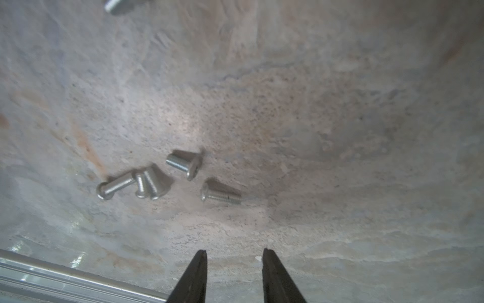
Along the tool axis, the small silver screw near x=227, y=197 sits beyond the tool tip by 0.5 in.
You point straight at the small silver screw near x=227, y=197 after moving 0.2 in to the left and 1.1 in up.
